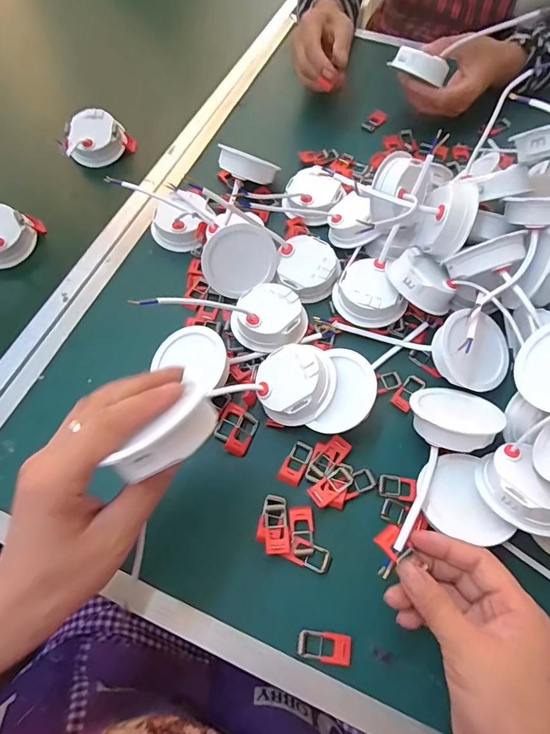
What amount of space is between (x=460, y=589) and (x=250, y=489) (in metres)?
0.166

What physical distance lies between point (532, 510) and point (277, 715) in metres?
0.284

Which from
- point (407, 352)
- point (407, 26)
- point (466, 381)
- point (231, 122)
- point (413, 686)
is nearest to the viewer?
point (413, 686)

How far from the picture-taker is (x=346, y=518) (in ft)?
1.140

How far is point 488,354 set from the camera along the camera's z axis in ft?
1.270

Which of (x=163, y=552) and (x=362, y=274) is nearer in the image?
(x=163, y=552)

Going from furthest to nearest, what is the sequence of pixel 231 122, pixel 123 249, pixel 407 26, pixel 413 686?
pixel 407 26 → pixel 231 122 → pixel 123 249 → pixel 413 686

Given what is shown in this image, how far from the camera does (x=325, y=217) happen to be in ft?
1.551

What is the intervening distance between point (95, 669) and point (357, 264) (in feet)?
1.462

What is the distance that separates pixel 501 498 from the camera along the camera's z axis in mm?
309

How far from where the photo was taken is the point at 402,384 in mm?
400

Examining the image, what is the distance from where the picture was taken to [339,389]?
36.5 cm

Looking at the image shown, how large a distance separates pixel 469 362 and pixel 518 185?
6.57 inches

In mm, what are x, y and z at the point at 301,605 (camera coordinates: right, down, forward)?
(19, 175, 320)

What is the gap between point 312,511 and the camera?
0.348 meters

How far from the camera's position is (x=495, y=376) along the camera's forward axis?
0.385 m

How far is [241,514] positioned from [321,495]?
0.218 feet

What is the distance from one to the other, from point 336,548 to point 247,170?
393 mm

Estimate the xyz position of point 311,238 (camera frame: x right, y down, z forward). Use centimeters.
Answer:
(3.8, -13.3, 45.1)

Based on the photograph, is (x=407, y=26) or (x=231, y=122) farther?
(x=407, y=26)

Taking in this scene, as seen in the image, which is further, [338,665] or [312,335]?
[312,335]

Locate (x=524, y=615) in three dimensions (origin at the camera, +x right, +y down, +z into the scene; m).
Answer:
(0.141, 0.140, 0.247)

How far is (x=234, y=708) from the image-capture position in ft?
1.278
